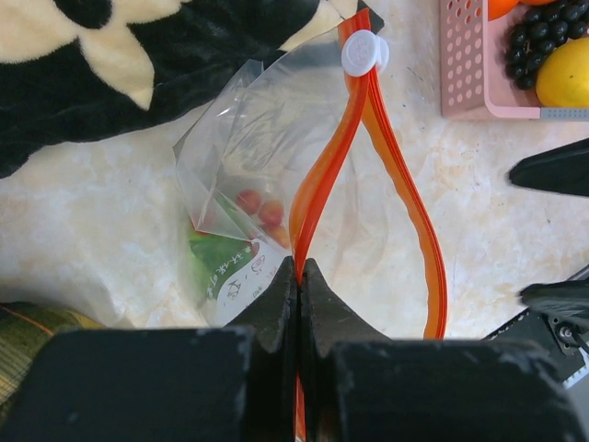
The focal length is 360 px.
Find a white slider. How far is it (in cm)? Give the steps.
Position in the image: (365, 52)
Edges: (341, 53), (388, 53)
Apparent size = 388 - 341 = 47 px
True size ≈ 1.7 cm
Depth = focal length * true size / apparent size = 360 * 1.7 / 47 = 13.0 cm
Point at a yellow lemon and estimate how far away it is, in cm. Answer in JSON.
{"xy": [563, 77], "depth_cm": 39.0}
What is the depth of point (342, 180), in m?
0.40
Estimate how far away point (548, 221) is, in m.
0.47
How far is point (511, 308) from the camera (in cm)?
46.1
